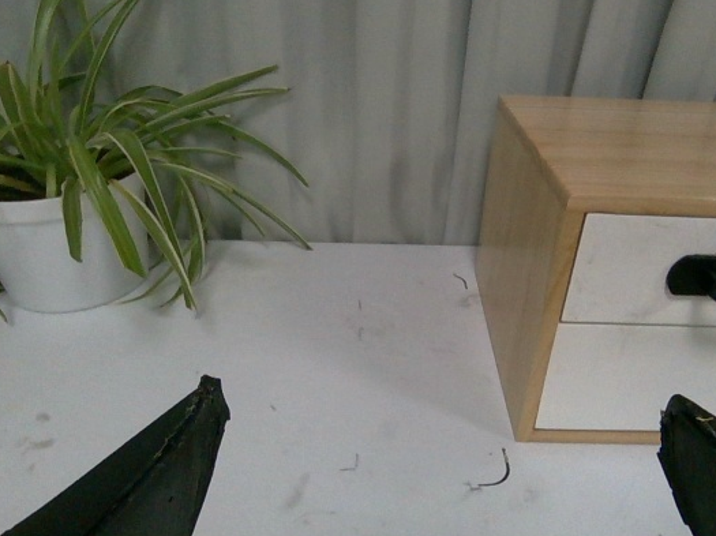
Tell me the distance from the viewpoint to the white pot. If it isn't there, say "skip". 51.3 centimeters
